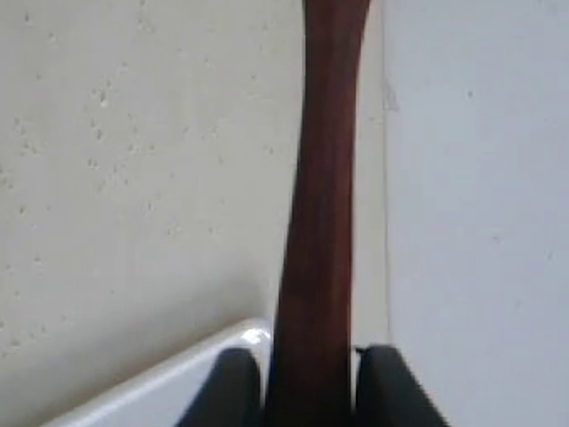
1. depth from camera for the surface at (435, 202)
Around 22.3 in.
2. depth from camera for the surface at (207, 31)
Around 16.8 in.
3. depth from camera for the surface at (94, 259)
Around 16.2 in.
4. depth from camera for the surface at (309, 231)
Around 4.2 in.
